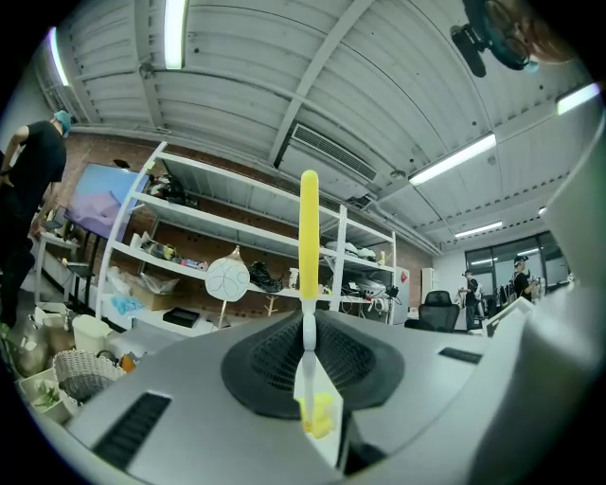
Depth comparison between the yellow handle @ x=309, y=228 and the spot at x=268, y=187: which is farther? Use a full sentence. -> As for the yellow handle @ x=309, y=228 and the spot at x=268, y=187, the farther away is the spot at x=268, y=187.
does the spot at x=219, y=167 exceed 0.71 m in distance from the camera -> yep
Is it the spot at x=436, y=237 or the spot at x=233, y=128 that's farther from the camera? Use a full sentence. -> From the camera's viewpoint, the farther of the spot at x=436, y=237 and the spot at x=233, y=128 is the spot at x=436, y=237.
